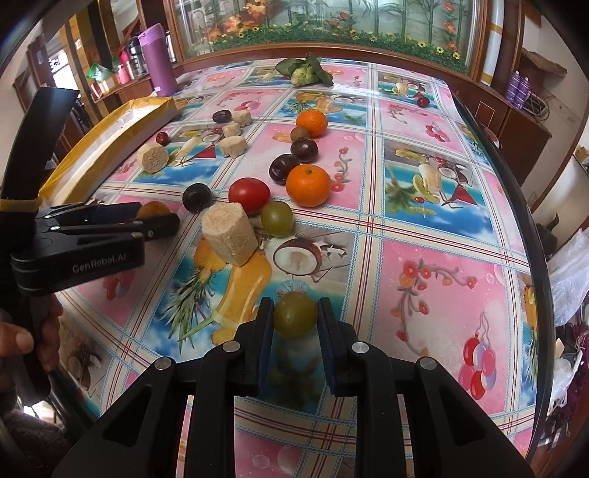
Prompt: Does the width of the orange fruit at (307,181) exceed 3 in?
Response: Nope

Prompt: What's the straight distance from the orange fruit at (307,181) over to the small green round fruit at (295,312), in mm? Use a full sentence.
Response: The distance of the orange fruit at (307,181) from the small green round fruit at (295,312) is about 96 mm.

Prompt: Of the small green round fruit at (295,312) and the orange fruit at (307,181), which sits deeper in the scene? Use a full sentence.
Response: Of the small green round fruit at (295,312) and the orange fruit at (307,181), the more distant from the viewpoint is the orange fruit.

